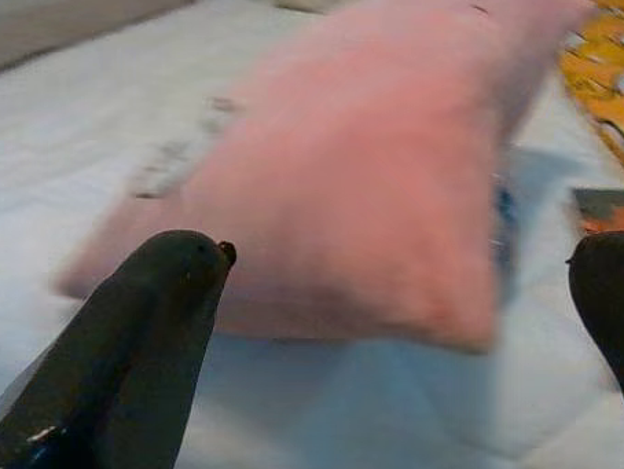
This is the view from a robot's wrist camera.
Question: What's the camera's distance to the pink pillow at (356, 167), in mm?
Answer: About 241 mm.

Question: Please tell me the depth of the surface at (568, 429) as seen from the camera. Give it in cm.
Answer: About 29.6 cm.

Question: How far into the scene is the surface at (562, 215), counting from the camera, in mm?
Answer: About 436 mm.

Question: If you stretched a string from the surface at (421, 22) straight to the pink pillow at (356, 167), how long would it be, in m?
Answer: About 0.140 m.

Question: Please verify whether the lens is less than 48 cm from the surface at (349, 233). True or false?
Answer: True.

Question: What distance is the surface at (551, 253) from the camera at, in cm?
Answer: About 39.3 cm.

